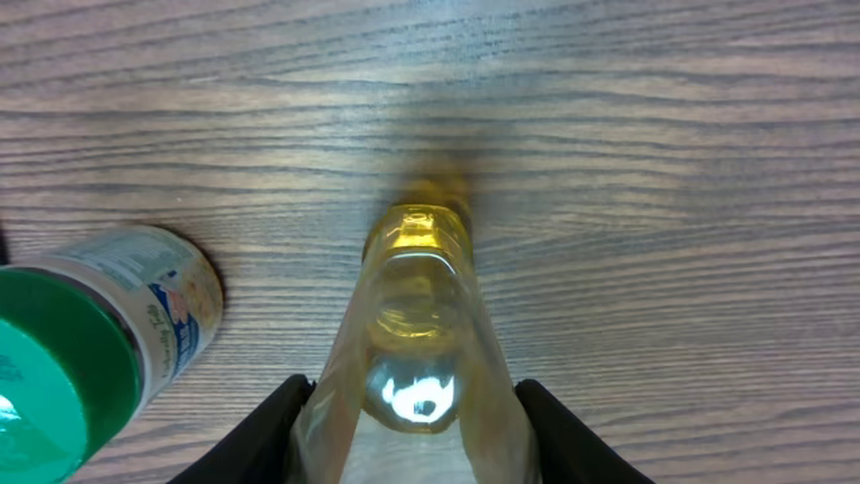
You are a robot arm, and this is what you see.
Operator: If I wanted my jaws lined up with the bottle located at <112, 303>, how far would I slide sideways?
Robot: Roughly 10.1 cm to the left for the bottle located at <112, 303>.
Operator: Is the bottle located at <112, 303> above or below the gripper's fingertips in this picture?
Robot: In the picture, the bottle located at <112, 303> is above the gripper's fingertips.
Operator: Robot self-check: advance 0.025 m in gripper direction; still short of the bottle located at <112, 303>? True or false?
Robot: true
